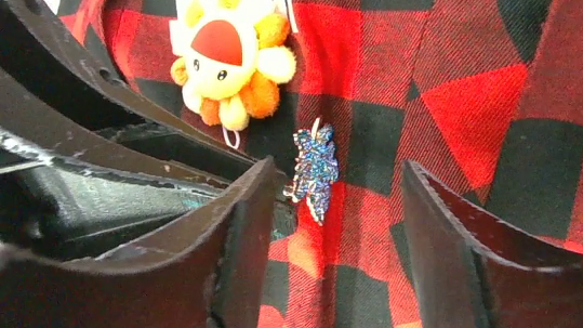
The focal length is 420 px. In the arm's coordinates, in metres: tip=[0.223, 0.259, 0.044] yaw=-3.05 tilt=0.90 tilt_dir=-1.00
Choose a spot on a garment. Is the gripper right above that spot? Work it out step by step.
Garment: at (489, 2)
Going straight down, the gripper lands at: (372, 156)
Error right in the picture: about 0.045 m
Error up in the picture: about 0.057 m
Picture right, in the arm's axes = (cos(yaw), sin(yaw)) = (cos(-3.05), sin(-3.05)) = (-0.996, -0.091)
Picture up, in the arm's axes = (-sin(yaw), cos(yaw)) = (0.091, -0.996)
Move = error right * picture right + error up * picture up = 0.045 * (-0.996, -0.091) + 0.057 * (0.091, -0.996) = (-0.040, -0.061) m
New position = tip + move = (0.223, 0.259) + (-0.040, -0.061) = (0.183, 0.198) m
Distance to move = sqrt((-0.040)^2 + (-0.061)^2) = 0.073 m
Lined up (within 0.02 m)? 0.073 >= 0.02, so no
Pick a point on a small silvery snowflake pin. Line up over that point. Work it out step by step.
Small silvery snowflake pin: at (316, 164)
Going straight down, the gripper lands at: (372, 156)
Error right in the picture: about -0.021 m
Error up in the picture: about -0.003 m
Picture right, in the arm's axes = (cos(yaw), sin(yaw)) = (cos(-3.05), sin(-3.05)) = (-0.996, -0.091)
Picture up, in the arm's axes = (-sin(yaw), cos(yaw)) = (0.091, -0.996)
Move = error right * picture right + error up * picture up = -0.021 * (-0.996, -0.091) + (-0.003) * (0.091, -0.996) = (0.021, 0.005) m
New position = tip + move = (0.223, 0.259) + (0.021, 0.005) = (0.244, 0.264) m
Distance to move = sqrt(0.021^2 + 0.005^2) = 0.022 m
Already lined up (within 0.02 m)? 0.022 >= 0.02, so no
